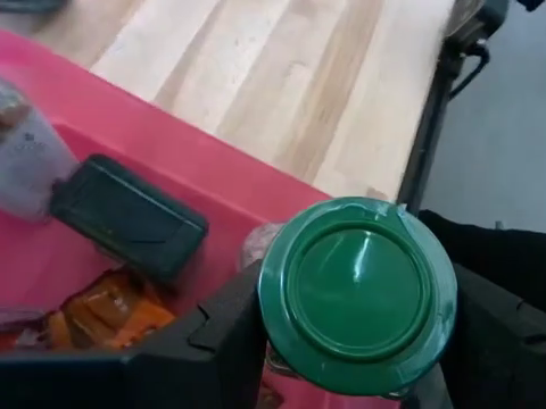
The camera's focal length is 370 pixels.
The point at x=405, y=119 sits 28 cm from the camera.
The point at x=538, y=19 sits deeper in the scene than the point at x=540, y=218, by 26 cm.
Checking the point at x=24, y=383 against the point at x=536, y=74, the one with less depth is the point at x=24, y=383.
Between the point at x=2, y=148 and the point at x=369, y=353, the one more in the foreground is the point at x=369, y=353.
From the point at x=405, y=119 to the point at x=538, y=19 it is 173 cm.
